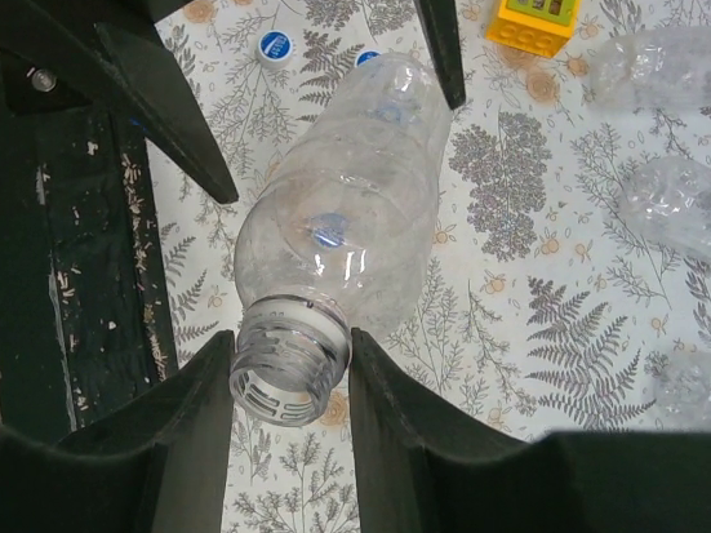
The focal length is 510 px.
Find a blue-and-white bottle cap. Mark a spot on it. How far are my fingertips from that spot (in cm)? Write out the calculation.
Where the fingertips would meet: pixel (293, 340), depth ≈ 14.9 cm
Blue-and-white bottle cap: pixel (276, 47), depth ≈ 42.1 cm
Ahead = object depth − fingertip depth = 42.1 − 14.9 = 27.2 cm
Right of the fingertips ≈ -1.7 cm
Down from the fingertips ≈ -21.0 cm
Distance = √(ahead² + right² + down²) = √(27.2² + (-1.7)² + (-21.0)²) = 34.4 cm
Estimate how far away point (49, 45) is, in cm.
14.5
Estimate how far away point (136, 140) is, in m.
0.430
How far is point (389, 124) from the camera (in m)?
0.191
